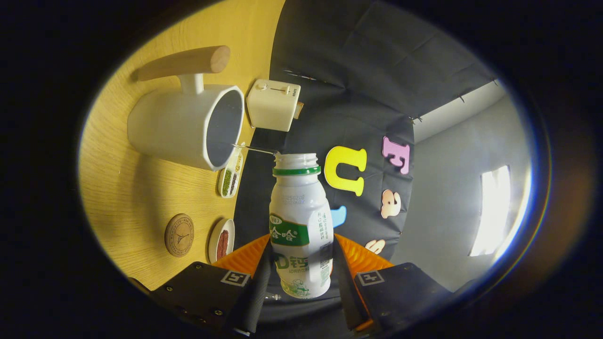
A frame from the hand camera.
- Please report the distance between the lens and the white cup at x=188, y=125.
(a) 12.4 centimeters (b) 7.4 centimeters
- b
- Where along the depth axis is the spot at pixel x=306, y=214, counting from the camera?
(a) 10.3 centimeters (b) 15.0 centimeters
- a
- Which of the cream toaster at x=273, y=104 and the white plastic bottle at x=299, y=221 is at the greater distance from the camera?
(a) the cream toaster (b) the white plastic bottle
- a
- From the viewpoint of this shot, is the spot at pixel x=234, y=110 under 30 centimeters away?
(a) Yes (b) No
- a
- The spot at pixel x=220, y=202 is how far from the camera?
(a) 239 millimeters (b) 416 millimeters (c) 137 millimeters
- b
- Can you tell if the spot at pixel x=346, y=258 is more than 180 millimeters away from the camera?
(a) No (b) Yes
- a
